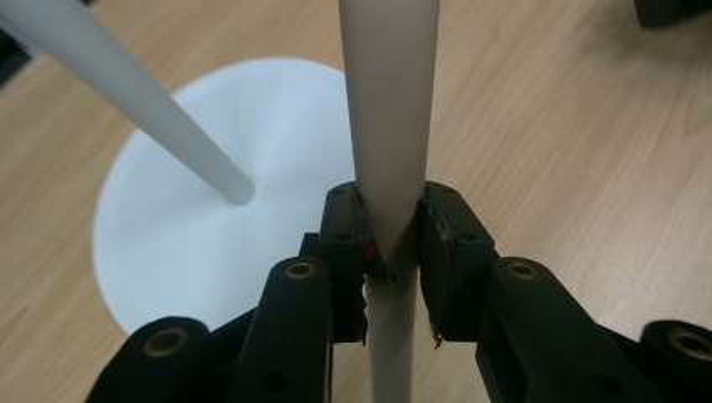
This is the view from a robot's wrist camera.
Question: Which one is farther, camera-wise: the surface at (10, 177) or the surface at (687, 91)?
Answer: The surface at (10, 177) is the more distant one.

Question: Say the depth of the surface at (633, 47).
Answer: That's 233 mm.

Question: Depth of the surface at (284, 316) from the viewer?
Answer: The surface at (284, 316) sits about 60 mm away.

